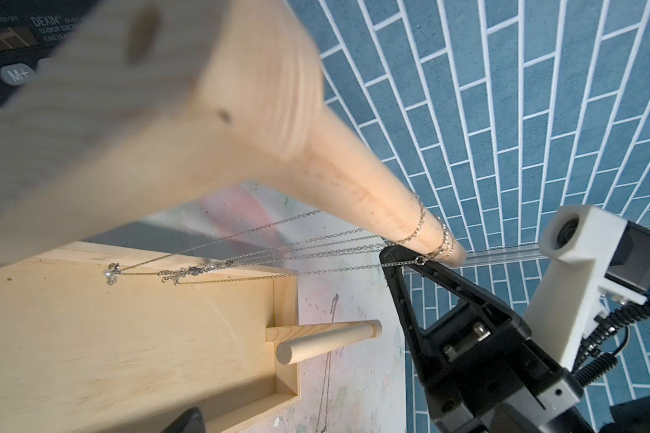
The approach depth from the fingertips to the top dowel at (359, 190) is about 0.6 centimetres.
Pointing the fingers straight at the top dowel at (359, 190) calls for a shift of 0.3 centimetres to the right and 6.7 centimetres up.
